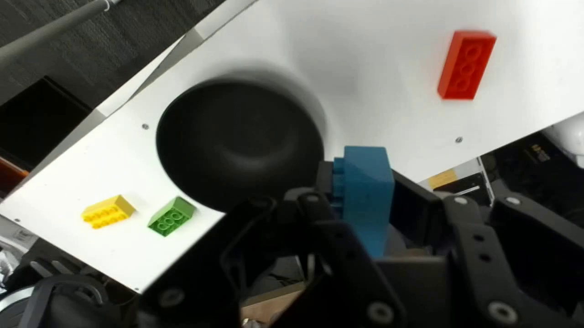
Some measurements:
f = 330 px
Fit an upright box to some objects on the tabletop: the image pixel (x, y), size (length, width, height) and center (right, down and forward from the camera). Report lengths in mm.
red toy brick: [467, 58], [66, 38, 25], [167, -98, 329] mm

